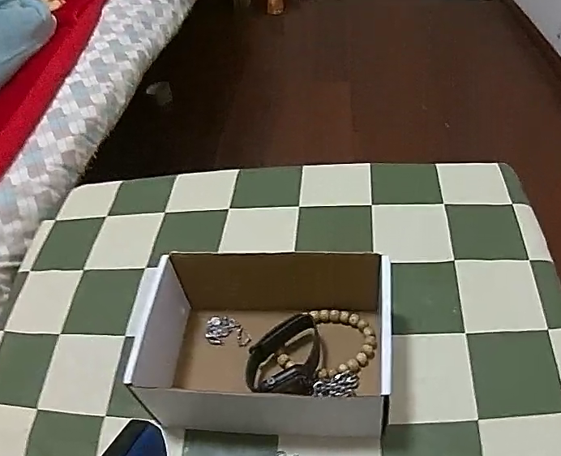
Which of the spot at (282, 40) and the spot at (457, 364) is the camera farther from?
the spot at (282, 40)
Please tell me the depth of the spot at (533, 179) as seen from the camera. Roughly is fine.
116 centimeters
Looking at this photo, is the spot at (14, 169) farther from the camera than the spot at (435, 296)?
yes
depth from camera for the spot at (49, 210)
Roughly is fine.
63 centimeters
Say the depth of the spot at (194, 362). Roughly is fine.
40 centimeters
